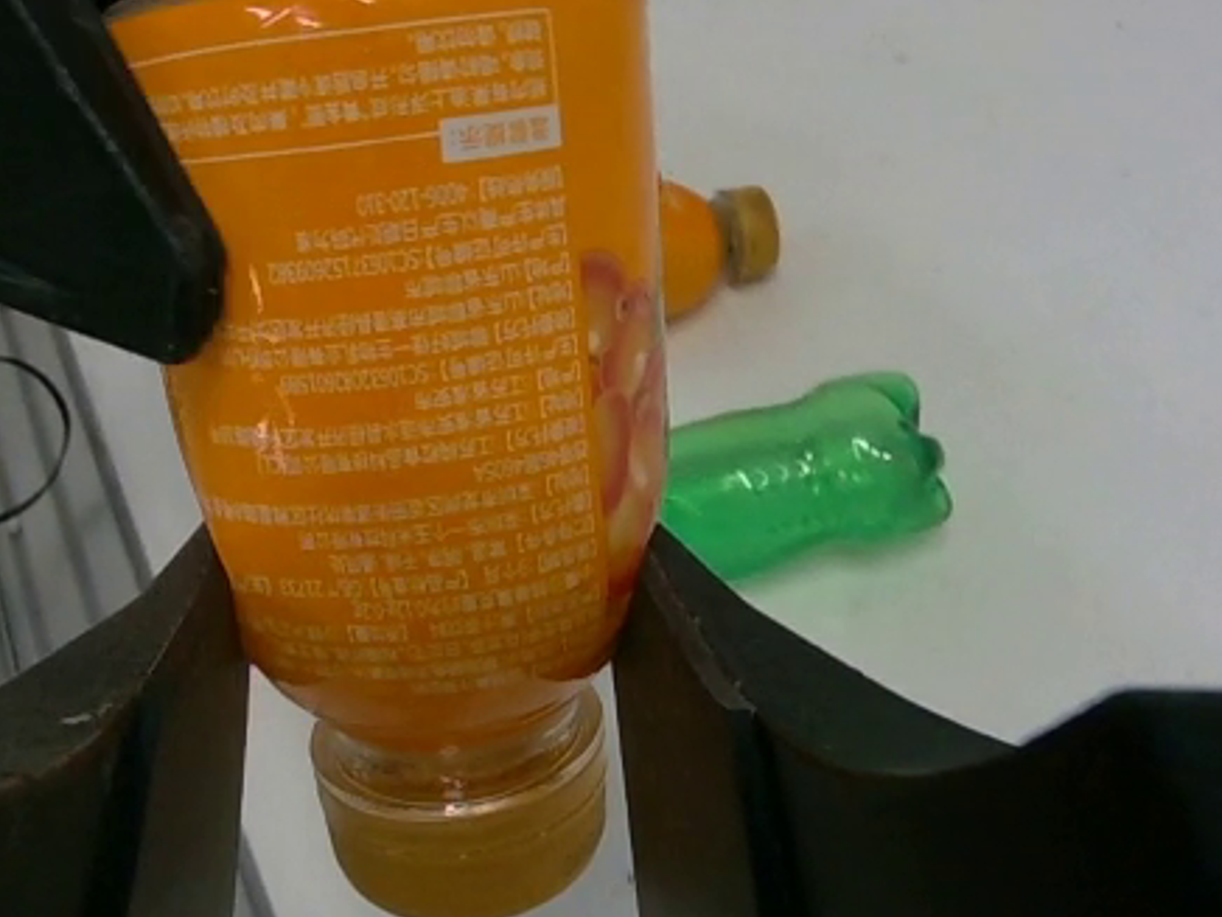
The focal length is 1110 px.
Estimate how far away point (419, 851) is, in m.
0.141
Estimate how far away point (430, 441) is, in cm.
11.5
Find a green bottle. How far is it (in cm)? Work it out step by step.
Position in the image: (825, 469)
Edges: (779, 405), (819, 545)
Size in the image = sqrt((819 - 779)**2 + (545 - 405)**2) = 146 px
Actual size ~ 5.2 cm
Depth = focal length * actual size / size in the image = 1110 * 5.2 / 146 = 39.5 cm
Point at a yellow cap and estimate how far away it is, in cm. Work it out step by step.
Position in the image: (477, 856)
Edges: (332, 833), (604, 796)
Size in the image = sqrt((604 - 332)**2 + (833 - 796)**2) = 275 px
Actual size ~ 3.7 cm
Depth = focal length * actual size / size in the image = 1110 * 3.7 / 275 = 14.9 cm
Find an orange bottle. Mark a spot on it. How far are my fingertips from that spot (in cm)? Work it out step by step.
Where the fingertips would meet: at (436, 545), depth ~ 14.9 cm
Orange bottle: at (421, 408), depth ~ 11.5 cm
Ahead = object depth - fingertip depth = 11.5 - 14.9 = -3.4 cm
Right of the fingertips ~ -0.1 cm
Down from the fingertips ~ -2.0 cm
Straight-line distance = sqrt(ahead**2 + right**2 + down**2) = sqrt((-3.4)**2 + (-0.1)**2 + (-2.0)**2) = 3.9 cm
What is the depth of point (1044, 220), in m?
0.478
